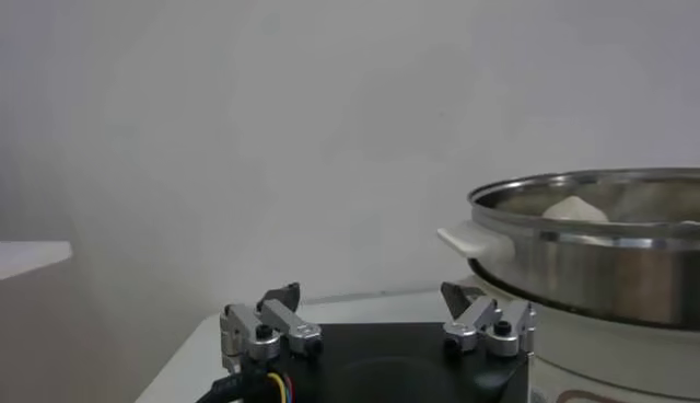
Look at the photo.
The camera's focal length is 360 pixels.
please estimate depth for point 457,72 Maybe 62.3cm.
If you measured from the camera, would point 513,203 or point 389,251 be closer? Looks like point 513,203.
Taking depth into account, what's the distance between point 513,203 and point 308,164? The distance is about 35.1cm.
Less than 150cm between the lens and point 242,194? yes
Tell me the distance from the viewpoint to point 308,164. Looks like 65.0cm.
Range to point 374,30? Its depth is about 60.6cm.
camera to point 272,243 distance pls About 67.9cm from the camera.
